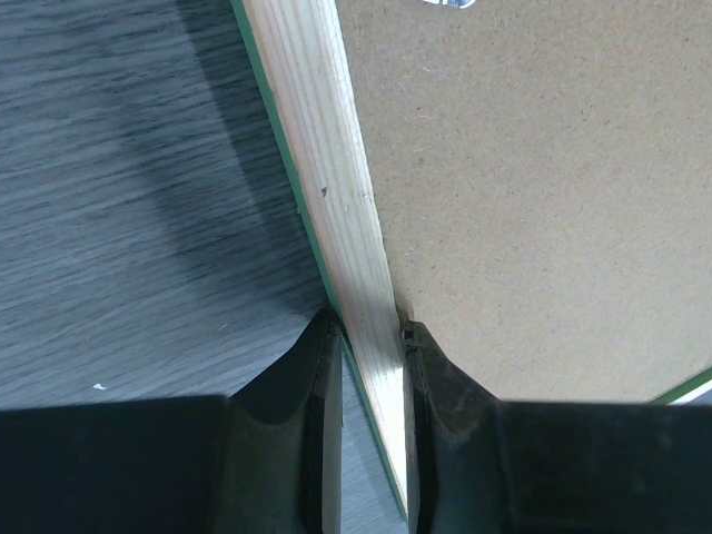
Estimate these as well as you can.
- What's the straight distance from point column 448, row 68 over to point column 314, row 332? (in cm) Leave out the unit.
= 7.1
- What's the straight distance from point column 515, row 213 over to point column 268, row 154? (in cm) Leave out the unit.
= 7.3
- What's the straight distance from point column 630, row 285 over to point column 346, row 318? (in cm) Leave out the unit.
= 12.0
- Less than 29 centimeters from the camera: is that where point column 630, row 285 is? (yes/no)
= yes
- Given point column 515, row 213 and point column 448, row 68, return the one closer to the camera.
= point column 448, row 68
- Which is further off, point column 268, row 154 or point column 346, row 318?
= point column 346, row 318
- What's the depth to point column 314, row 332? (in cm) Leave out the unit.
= 12.2
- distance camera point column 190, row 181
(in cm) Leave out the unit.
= 11.1
